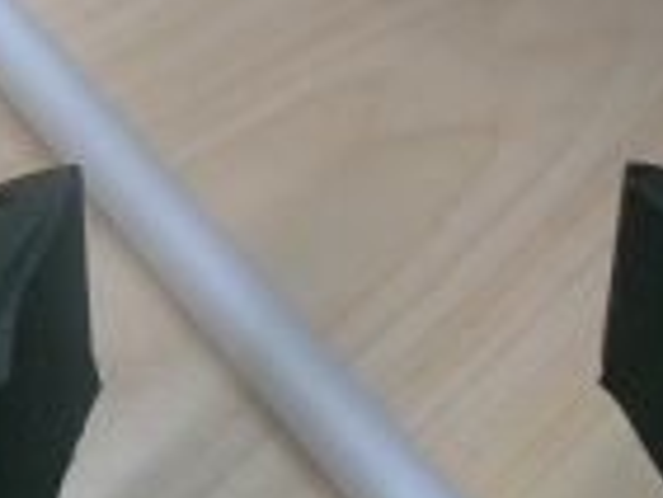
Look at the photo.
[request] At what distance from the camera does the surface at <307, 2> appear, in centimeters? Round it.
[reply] Around 20 cm
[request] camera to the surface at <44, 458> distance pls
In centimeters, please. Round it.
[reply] Around 9 cm
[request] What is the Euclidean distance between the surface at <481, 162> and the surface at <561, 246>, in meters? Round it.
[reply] Around 0.02 m
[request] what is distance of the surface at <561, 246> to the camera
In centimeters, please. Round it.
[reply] Around 18 cm
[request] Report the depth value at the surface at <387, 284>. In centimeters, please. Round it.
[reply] Around 17 cm
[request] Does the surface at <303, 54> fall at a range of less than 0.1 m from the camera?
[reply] No
